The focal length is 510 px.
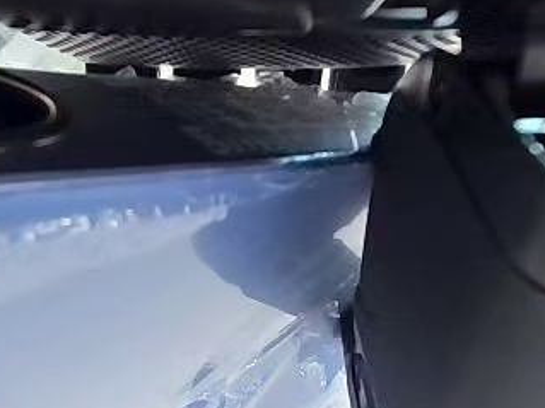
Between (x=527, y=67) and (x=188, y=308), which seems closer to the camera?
(x=527, y=67)

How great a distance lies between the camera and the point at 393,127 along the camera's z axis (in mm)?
68

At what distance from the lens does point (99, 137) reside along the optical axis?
2.42 inches

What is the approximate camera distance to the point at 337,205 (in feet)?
0.254

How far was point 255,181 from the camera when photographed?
0.066 m

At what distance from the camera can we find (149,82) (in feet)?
0.269

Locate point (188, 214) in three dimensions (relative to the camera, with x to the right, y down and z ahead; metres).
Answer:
(-0.010, 0.001, 0.062)

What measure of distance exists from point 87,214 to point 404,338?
0.045 metres

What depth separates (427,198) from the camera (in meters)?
0.063

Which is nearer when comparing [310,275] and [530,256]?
[530,256]

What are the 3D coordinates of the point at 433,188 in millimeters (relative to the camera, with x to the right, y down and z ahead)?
(19, -2, 61)

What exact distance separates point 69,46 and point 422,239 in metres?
0.058

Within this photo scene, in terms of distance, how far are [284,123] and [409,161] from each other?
0.93 inches

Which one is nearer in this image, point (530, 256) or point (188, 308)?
point (530, 256)

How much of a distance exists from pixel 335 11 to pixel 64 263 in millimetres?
41

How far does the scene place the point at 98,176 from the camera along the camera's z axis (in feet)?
0.180

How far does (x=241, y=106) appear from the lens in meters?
0.084

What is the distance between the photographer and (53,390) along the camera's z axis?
0.214 feet

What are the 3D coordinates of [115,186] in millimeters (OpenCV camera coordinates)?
(-18, -2, 55)

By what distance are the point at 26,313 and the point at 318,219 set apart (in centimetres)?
4.1
